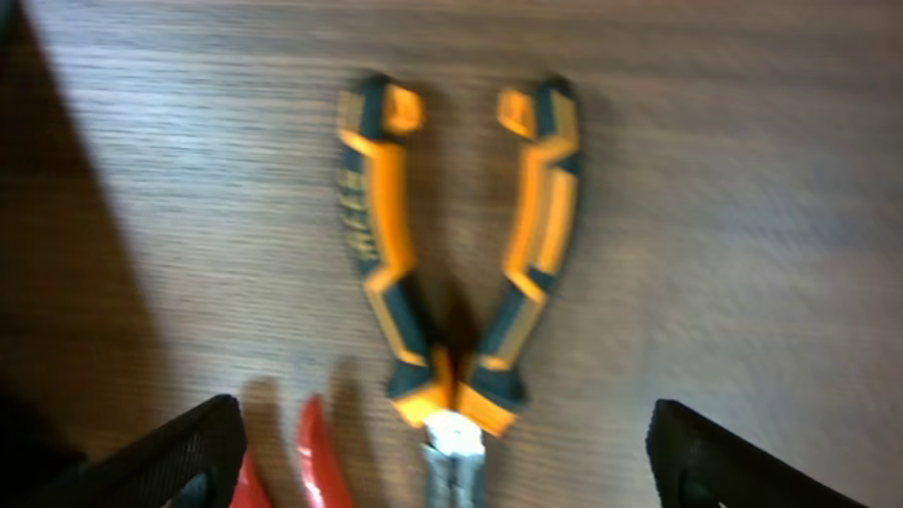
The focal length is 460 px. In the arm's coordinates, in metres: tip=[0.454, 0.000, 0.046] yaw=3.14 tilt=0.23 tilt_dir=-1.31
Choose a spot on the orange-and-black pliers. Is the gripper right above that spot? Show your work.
Orange-and-black pliers: pixel (466, 402)
Where the gripper would land: (458, 323)
Gap right in the image: about 0.003 m
Gap up in the image: about -0.019 m
Image right, in the arm's axes = (cos(yaw), sin(yaw)) = (cos(3.14), sin(3.14)) = (-1.000, 0.002)
Image up, in the arm's axes = (-sin(yaw), cos(yaw)) = (-0.002, -1.000)
Move = gap right * image right + gap up * image up = 0.003 * (-1.000, 0.002) + (-0.019) * (-0.002, -1.000) = (-0.003, 0.019) m
New position = tip + move = (0.454, 0.000) + (-0.003, 0.019) = (0.451, 0.019) m
Distance to move = sqrt((-0.003)^2 + 0.019^2) = 0.019 m
Lined up (within 0.02 m)? 0.019 < 0.02, so yes
